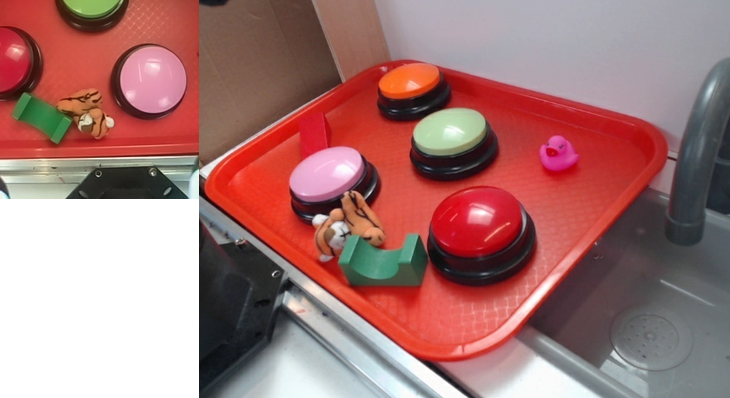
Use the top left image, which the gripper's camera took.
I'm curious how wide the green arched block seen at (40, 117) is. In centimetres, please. around 3.0 cm
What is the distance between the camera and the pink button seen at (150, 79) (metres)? around 0.263 m
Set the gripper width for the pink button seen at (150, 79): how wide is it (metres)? around 0.081 m
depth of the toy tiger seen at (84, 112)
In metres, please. around 0.267 m
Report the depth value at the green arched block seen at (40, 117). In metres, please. around 0.267 m
